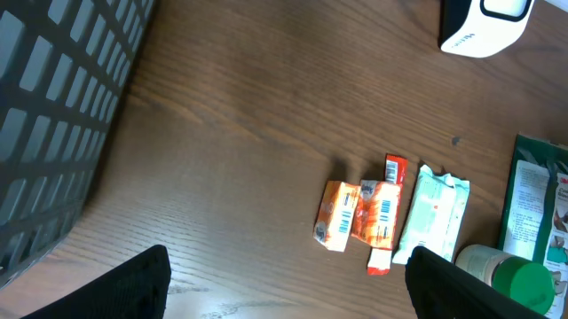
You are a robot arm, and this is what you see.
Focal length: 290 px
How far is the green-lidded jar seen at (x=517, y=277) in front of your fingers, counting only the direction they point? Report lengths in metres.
The approach-axis offset between the TCP and the green-lidded jar seen at (x=517, y=277) is 0.164 metres.
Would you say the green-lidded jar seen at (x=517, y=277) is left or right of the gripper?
The green-lidded jar seen at (x=517, y=277) lies to the gripper's right.
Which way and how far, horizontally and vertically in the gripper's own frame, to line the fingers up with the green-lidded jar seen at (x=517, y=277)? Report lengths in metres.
To center the green-lidded jar seen at (x=517, y=277) on the tool axis, the gripper moves 0.266 metres to the right and 0.193 metres down.
